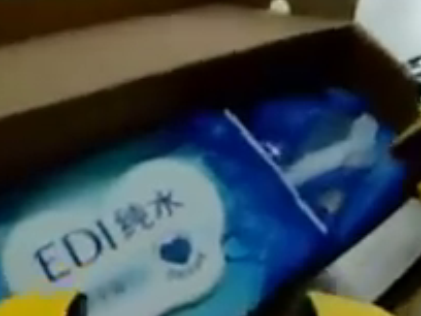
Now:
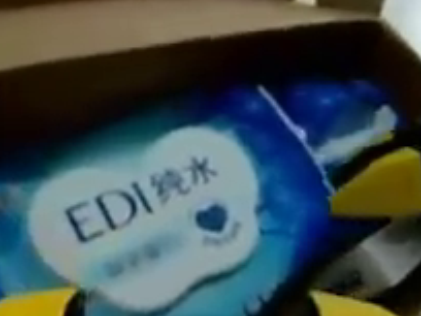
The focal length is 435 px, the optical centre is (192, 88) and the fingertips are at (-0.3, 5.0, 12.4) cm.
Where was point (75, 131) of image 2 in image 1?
[43, 172]
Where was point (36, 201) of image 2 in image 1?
[9, 243]
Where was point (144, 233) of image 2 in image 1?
[109, 269]
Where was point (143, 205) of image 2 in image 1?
[108, 242]
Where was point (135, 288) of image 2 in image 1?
out of view
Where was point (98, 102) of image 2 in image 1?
[64, 141]
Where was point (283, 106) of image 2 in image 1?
[251, 128]
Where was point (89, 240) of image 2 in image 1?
[58, 278]
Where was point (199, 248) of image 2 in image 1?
[163, 281]
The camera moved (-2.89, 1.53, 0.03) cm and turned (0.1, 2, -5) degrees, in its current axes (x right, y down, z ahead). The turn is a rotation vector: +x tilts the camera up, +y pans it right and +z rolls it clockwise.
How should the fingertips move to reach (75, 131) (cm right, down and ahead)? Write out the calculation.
Same point in image 1: (43, 172)
Lens distortion: too large to triangulate
Depth ≈ 19.6 cm
Right of the camera = (x - centre x) × depth / focal length = (75 - 192) × 19.6 / 435 = -5.3 cm
Down from the camera = (y - centre y) × depth / focal length = (131 - 88) × 19.6 / 435 = 1.9 cm
From the fingertips = (right, down, depth) - fingertips = (-5.3, 1.9, 19.6) - (-0.3, 5.0, 12.4) = (-5.0, -3.1, 7.2) cm
Between the fingers? no
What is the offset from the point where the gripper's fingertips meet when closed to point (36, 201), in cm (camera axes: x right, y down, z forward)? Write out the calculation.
Same point in image 1: (9, 243)
Lens distortion: too large to triangulate
Depth ≈ 17.3 cm
Right of the camera ≈ -6.7 cm
Down from the camera ≈ 4.8 cm
From the fingertips = (right, down, depth) - fingertips = (-6.7, 4.8, 17.3) - (-0.3, 5.0, 12.4) = (-6.4, -0.2, 4.9) cm
Between the fingers? no
